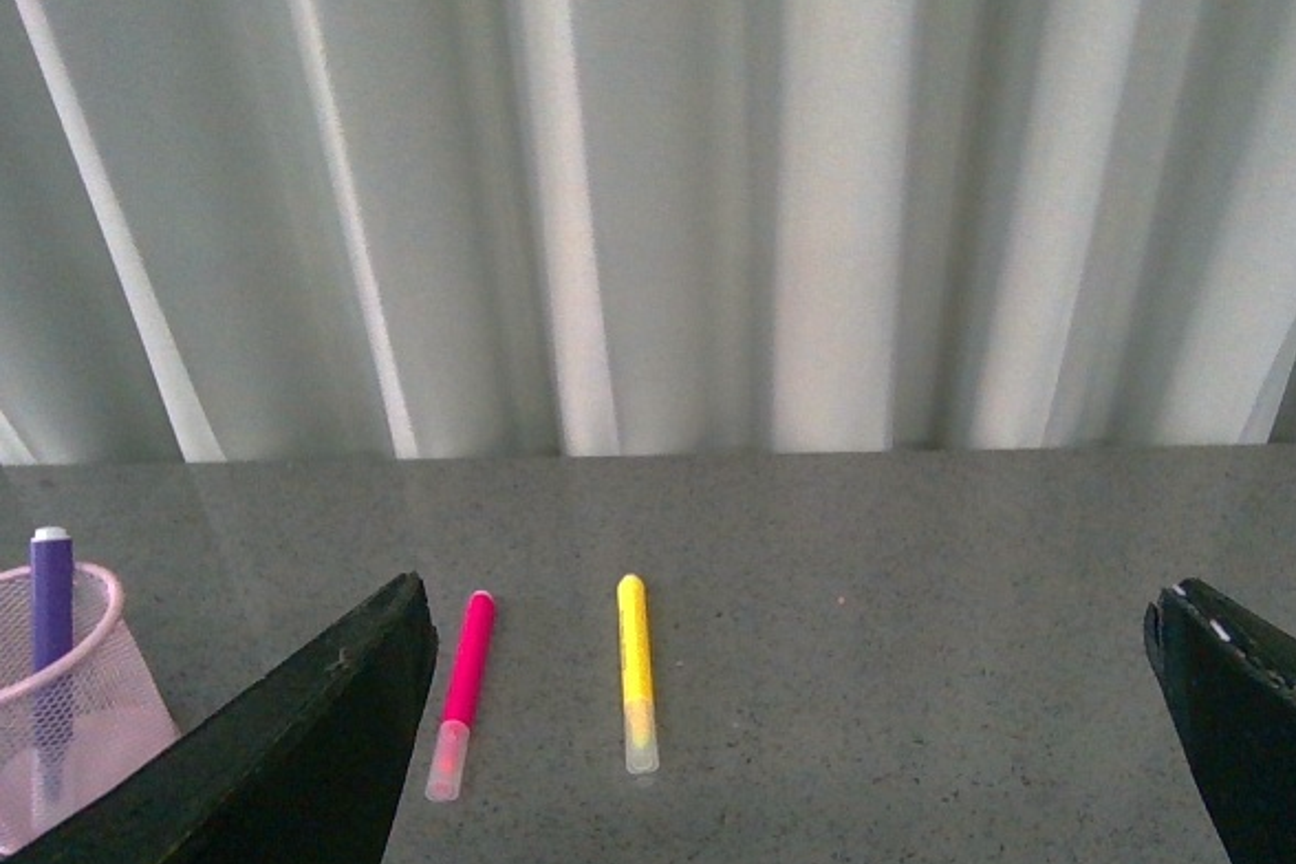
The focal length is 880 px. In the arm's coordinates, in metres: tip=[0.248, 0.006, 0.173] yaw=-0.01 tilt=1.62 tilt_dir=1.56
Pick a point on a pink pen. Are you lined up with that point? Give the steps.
Pink pen: pixel (444, 783)
Going straight down, the gripper lands: below the picture
Error right in the picture ≈ -0.138 m
Error up in the picture ≈ 0.203 m
Picture right, in the arm's axes = (cos(yaw), sin(yaw)) = (cos(-0.01), sin(-0.01)) = (1.000, -0.010)
Picture up, in the arm's axes = (-sin(yaw), cos(yaw)) = (0.010, 1.000)
Move = error right · picture right + error up · picture up = -0.138 · (1.000, -0.010) + 0.203 · (0.010, 1.000) = (-0.136, 0.204) m
Target = tip + move = (0.248, 0.006) + (-0.136, 0.204) = (0.112, 0.210) m
Distance to move = √((-0.136)² + 0.204²) = 0.245 m
Lined up (within 0.02 m)? 0.245 ≥ 0.02, so no
